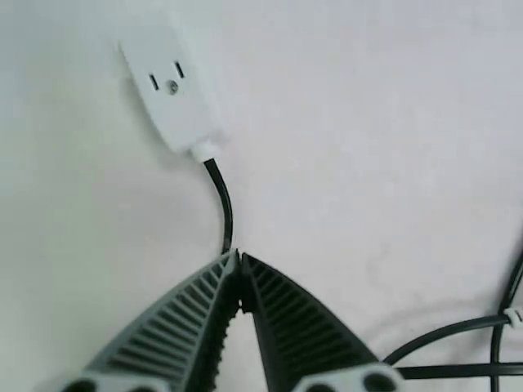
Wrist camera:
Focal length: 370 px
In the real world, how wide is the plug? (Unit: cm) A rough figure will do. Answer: 3
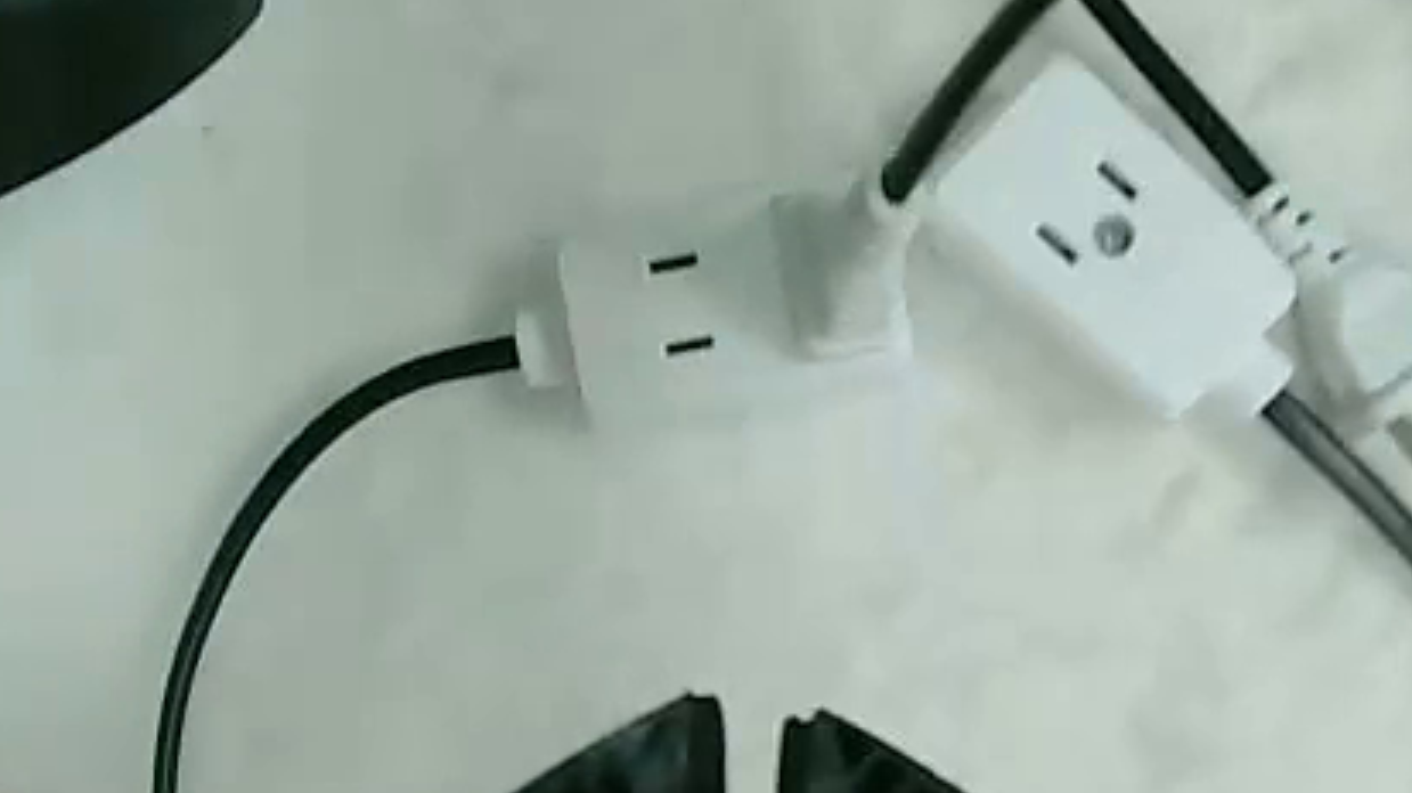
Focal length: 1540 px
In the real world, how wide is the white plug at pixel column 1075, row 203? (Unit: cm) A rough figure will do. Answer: 3
